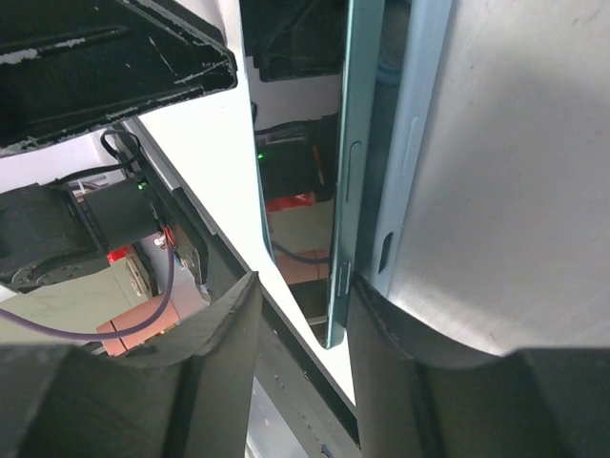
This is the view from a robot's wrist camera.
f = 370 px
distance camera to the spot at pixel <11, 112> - 107mm
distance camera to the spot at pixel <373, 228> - 125mm
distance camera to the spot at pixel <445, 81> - 91mm
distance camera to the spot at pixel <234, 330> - 91mm
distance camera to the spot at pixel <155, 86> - 118mm
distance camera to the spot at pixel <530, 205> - 87mm
